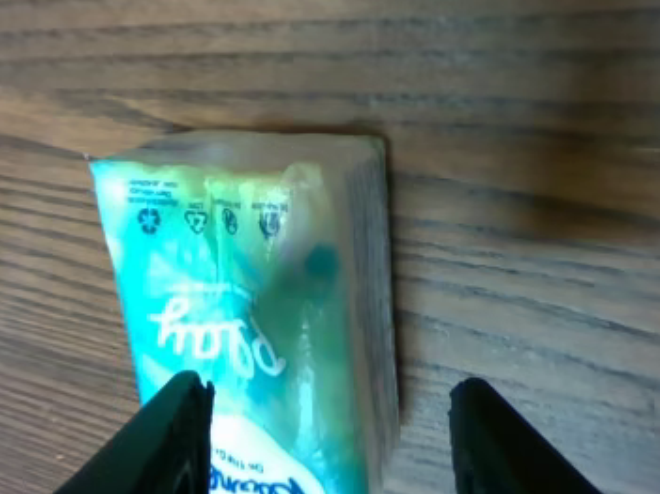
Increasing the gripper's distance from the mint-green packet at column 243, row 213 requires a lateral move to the right.
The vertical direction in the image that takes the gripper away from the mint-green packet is down.
